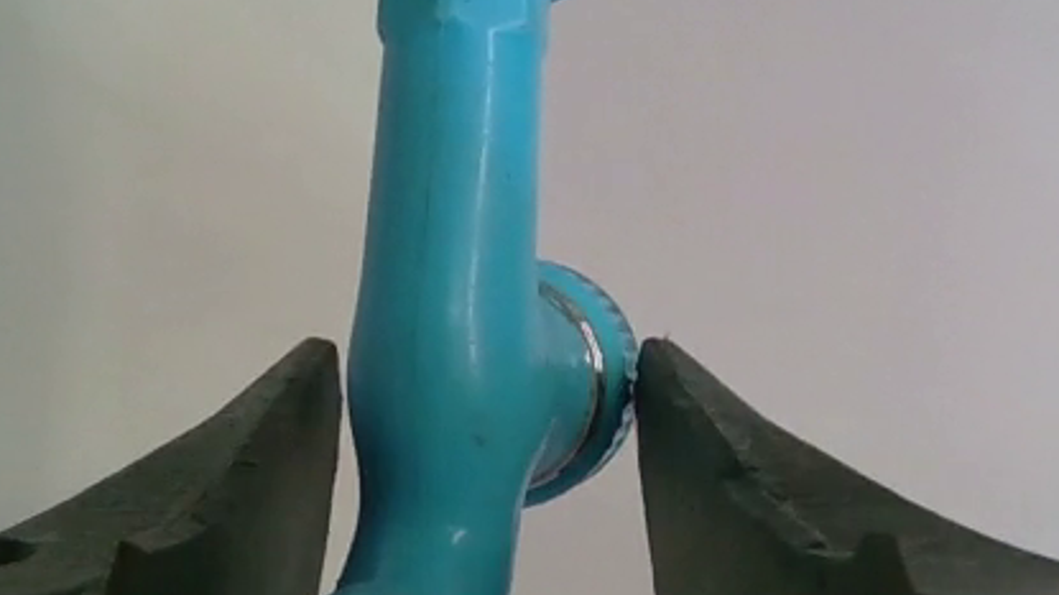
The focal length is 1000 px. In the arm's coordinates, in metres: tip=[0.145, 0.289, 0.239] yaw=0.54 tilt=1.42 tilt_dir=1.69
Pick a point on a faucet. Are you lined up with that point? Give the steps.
Faucet: at (455, 348)
Going straight down, the gripper lands: left of the image
Gap right in the image: about -0.046 m (measured in the arm's xy plane; from this camera angle, the point appears right of the landing spot)
Gap up in the image: about -0.005 m
Image right, in the arm's axes = (cos(yaw), sin(yaw)) = (cos(0.54), sin(0.54)) = (0.858, 0.514)
Image up, in the arm's axes = (-sin(yaw), cos(yaw)) = (-0.514, 0.858)
Move = gap right * image right + gap up * image up = -0.046 * (0.858, 0.514) + (-0.005) * (-0.514, 0.858) = (-0.037, -0.028) m
Target = tip + move = (0.145, 0.289) + (-0.037, -0.028) = (0.108, 0.261) m
Length of the move = sqrt((-0.037)^2 + (-0.028)^2) = 0.046 m
Lined up (within 0.02 m)? 0.046 >= 0.02, so no
